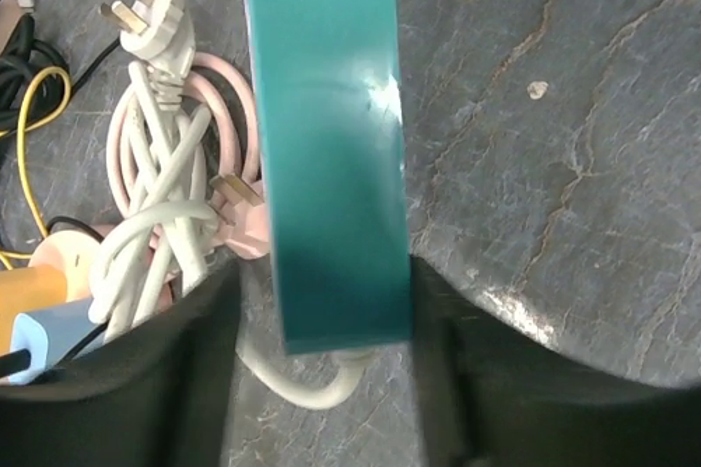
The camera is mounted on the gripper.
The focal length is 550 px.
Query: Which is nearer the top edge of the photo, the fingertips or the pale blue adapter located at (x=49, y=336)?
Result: The fingertips
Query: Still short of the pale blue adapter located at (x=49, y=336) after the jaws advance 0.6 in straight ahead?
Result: Yes
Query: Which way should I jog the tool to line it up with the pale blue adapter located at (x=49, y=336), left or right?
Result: left
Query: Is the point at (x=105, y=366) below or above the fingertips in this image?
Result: Below
